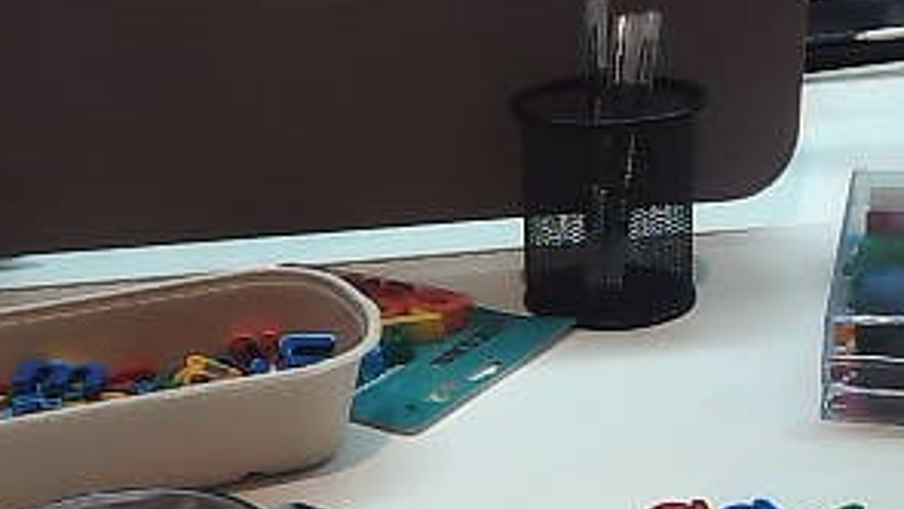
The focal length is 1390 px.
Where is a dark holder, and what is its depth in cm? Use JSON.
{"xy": [611, 210], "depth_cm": 63.0}
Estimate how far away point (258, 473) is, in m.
0.519
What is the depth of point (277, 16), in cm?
67.2
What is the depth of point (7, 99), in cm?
67.5
